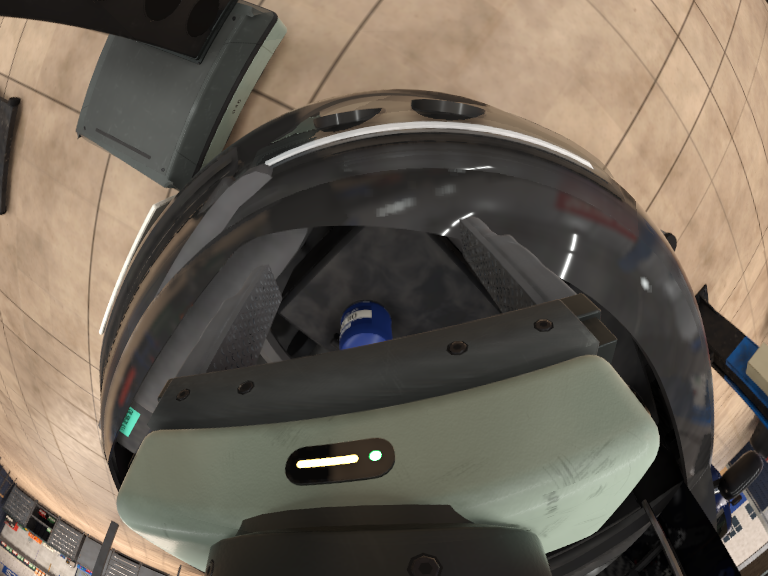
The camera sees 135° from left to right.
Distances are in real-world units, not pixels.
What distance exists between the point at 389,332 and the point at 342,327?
0.067 meters

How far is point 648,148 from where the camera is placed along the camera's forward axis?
0.957 m

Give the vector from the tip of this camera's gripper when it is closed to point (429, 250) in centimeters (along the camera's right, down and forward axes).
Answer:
(7.4, -3.7, 27.2)

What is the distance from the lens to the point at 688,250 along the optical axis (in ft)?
3.885

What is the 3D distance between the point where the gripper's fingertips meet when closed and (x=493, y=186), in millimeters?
168

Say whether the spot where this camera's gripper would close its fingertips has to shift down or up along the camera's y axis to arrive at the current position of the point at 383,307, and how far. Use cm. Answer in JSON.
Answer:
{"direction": "down", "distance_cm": 4.5}

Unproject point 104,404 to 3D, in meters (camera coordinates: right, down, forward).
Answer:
(-0.642, 0.268, 0.524)

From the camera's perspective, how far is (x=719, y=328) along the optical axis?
1137 millimetres

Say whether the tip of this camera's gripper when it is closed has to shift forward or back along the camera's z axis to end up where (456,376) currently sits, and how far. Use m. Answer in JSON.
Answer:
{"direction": "back", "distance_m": 0.123}

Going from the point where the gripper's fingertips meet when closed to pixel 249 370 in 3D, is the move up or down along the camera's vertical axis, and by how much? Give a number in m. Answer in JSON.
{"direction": "down", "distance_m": 0.037}

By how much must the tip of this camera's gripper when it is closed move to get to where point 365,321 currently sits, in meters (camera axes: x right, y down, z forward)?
(-0.015, 0.061, 0.253)

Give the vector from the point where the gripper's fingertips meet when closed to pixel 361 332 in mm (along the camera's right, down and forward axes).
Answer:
(-19, 74, 237)

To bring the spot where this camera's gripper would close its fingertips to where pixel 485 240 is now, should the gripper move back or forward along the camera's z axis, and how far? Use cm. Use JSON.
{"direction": "back", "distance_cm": 4.2}

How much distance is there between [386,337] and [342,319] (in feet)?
0.294

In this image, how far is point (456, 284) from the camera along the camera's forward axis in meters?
0.484

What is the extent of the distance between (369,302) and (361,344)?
0.080 metres

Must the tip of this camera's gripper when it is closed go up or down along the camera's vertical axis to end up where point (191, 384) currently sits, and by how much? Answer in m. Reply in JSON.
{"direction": "down", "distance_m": 0.042}

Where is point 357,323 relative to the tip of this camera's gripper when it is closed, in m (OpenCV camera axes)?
(-0.025, 0.064, 0.251)

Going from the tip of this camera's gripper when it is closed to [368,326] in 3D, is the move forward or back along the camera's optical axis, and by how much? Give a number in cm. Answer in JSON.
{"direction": "forward", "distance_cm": 24.5}

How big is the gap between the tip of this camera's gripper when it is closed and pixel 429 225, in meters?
0.115
